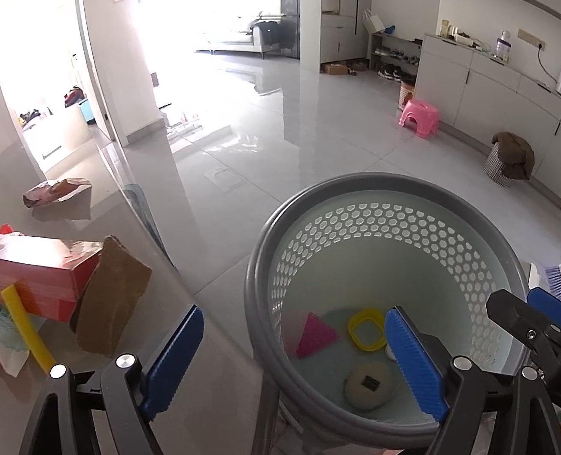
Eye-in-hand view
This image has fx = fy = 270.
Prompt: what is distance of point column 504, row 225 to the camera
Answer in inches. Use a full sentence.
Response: The distance between the camera and point column 504, row 225 comes out to 44.9 in.

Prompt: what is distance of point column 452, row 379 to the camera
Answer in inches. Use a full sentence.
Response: The distance between the camera and point column 452, row 379 comes out to 2.3 in.

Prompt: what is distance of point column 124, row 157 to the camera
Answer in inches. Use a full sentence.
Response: The distance between the camera and point column 124, row 157 comes out to 72.2 in.

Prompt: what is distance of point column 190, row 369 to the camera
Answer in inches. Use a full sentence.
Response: The distance between the camera and point column 190, row 369 comes out to 4.9 in.

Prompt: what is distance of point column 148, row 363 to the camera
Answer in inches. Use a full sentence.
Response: The distance between the camera and point column 148, row 363 comes out to 2.7 in.

